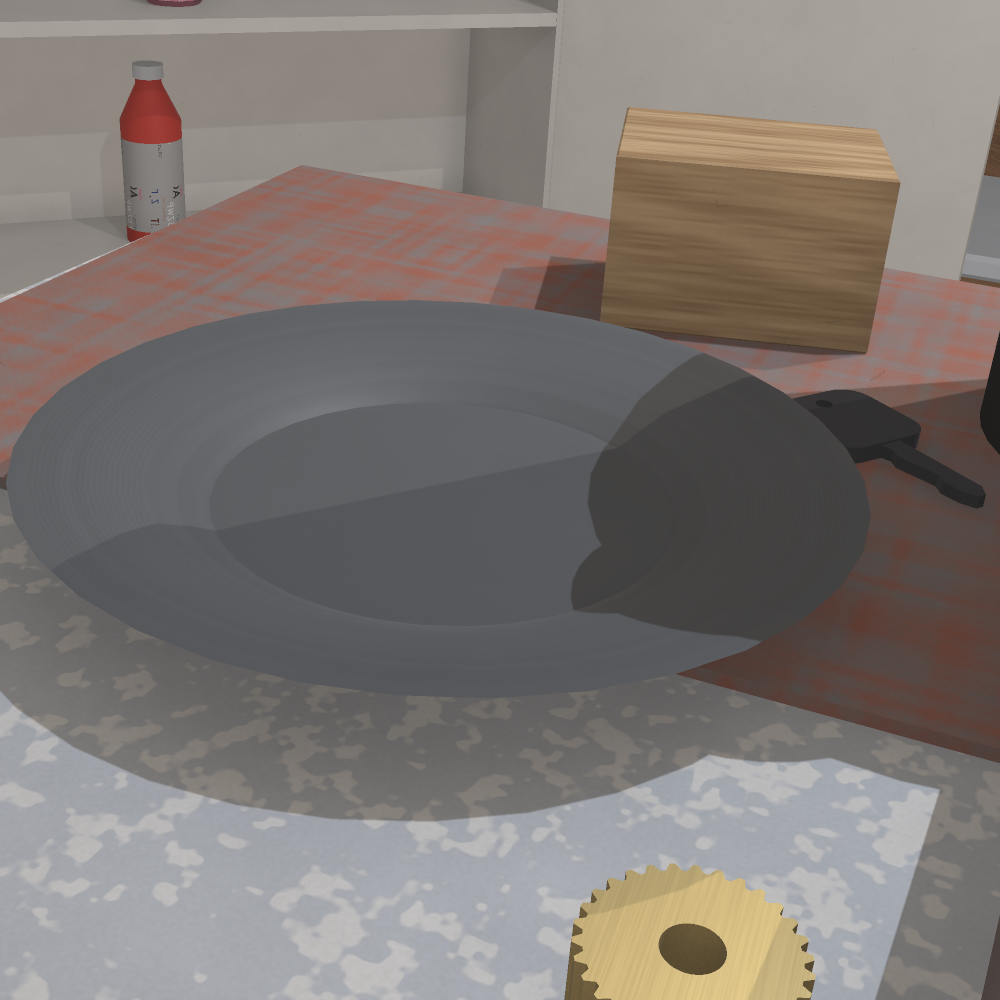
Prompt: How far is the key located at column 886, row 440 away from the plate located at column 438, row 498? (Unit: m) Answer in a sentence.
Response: In the real scene, the key located at column 886, row 440 and the plate located at column 438, row 498 are separated by 0.100 m, point to point.

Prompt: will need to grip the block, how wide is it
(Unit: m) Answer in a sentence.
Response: Edge to edge, the block spans 0.067 m.

